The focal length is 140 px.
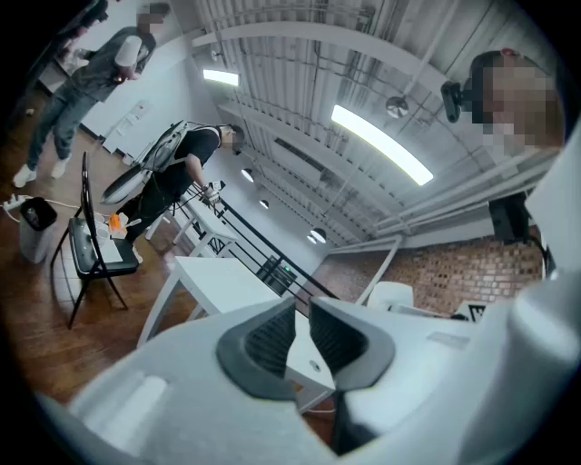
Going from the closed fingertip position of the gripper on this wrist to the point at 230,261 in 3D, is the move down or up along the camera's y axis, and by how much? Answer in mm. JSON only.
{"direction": "down", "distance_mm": 148}

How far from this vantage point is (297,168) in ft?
9.374

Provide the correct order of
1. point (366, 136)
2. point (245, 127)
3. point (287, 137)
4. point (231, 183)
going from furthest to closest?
point (231, 183), point (245, 127), point (287, 137), point (366, 136)

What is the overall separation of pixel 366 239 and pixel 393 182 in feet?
7.193

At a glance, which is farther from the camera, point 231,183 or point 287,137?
point 231,183

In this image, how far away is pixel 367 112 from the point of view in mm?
1202

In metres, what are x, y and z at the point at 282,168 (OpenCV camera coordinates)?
(-0.345, -1.884, 3.953)

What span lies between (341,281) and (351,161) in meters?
2.765

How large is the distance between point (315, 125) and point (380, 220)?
7.165ft

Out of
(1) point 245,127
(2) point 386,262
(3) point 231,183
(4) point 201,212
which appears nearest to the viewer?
(4) point 201,212

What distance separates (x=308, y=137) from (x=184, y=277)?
2653 millimetres

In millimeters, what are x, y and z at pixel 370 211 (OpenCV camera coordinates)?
(1671, -413, 2739)

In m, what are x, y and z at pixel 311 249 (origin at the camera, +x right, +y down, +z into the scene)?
(0.630, 0.683, 4.788)

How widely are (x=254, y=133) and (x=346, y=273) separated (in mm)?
4558

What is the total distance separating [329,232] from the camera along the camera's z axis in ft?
15.461

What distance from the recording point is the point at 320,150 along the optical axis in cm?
214.8

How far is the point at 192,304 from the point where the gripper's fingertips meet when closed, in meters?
1.520

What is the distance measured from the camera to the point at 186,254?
162.9 centimetres

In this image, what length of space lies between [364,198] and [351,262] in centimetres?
186.1

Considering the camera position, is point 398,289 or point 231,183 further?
point 231,183

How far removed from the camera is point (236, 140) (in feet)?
3.299

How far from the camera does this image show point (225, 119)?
2.930 metres

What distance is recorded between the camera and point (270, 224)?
15.692 ft

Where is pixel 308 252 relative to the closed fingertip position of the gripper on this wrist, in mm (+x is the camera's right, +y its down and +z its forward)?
(493, 759, 4675)

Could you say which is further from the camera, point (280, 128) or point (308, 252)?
point (308, 252)

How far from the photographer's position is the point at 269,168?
396.0cm

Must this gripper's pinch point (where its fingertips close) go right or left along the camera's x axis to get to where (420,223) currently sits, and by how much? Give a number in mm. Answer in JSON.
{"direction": "right", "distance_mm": 1898}
